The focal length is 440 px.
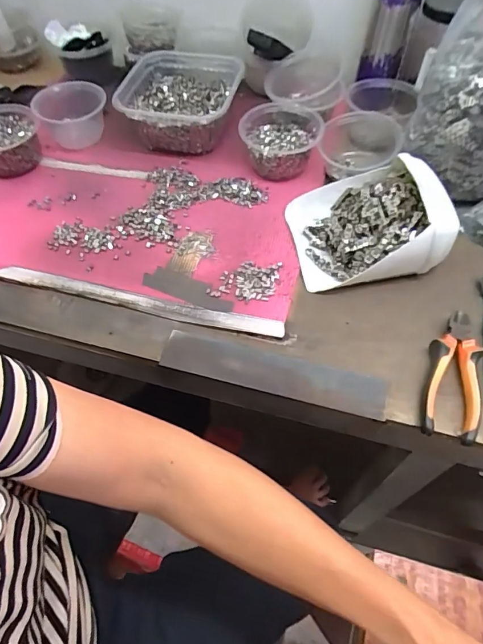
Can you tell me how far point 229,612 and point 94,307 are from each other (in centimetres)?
38.7

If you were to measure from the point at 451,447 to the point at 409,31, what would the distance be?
2.002ft

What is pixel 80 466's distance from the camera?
0.285 m

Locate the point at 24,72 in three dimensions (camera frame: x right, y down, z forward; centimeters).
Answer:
(-42.2, -48.3, 86.0)

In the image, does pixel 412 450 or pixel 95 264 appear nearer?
pixel 412 450

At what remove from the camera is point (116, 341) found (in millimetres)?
509

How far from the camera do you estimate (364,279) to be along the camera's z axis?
1.737ft

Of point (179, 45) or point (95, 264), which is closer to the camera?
point (95, 264)

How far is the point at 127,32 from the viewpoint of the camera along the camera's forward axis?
30.06 inches

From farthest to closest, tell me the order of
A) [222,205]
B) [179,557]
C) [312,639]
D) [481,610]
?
[312,639]
[222,205]
[179,557]
[481,610]

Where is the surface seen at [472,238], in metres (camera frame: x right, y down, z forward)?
(0.303, -0.109, 0.598)

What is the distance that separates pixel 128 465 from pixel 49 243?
388mm

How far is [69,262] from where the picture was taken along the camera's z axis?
1.871 ft

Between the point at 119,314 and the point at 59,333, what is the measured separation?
0.246 ft

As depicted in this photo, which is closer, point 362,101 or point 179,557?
point 179,557

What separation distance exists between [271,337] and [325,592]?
272 mm

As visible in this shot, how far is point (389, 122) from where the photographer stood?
0.658m

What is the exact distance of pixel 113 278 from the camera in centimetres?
55.0

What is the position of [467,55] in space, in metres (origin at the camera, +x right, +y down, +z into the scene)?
(0.255, -0.301, 0.528)

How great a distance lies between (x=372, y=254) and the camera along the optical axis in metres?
0.532

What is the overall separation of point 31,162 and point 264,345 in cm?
46.6

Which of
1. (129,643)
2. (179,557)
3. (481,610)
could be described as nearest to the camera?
(481,610)

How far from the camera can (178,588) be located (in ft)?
1.648
